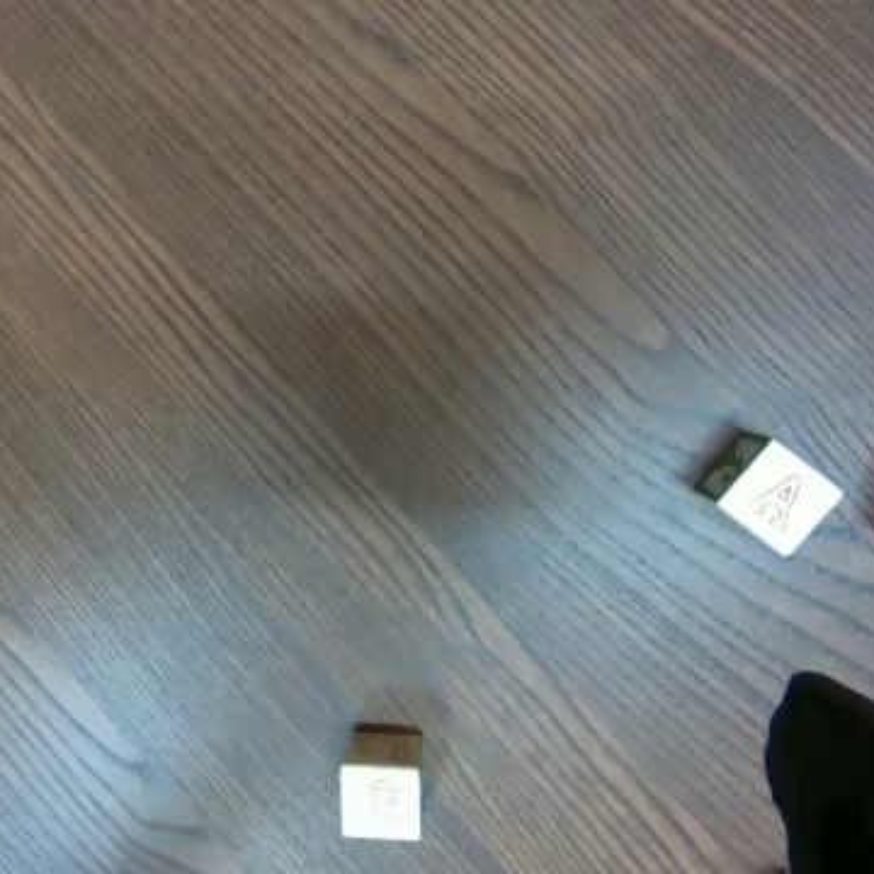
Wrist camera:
Q: How much do the fingers need to go left or right to get in line with the pale cube near x=778, y=498?
A: 0.151 m to the right
Q: How far forward, along the gripper's axis, is the pale cube near x=778, y=498 from the tips of the jaws?
A: 0.166 m
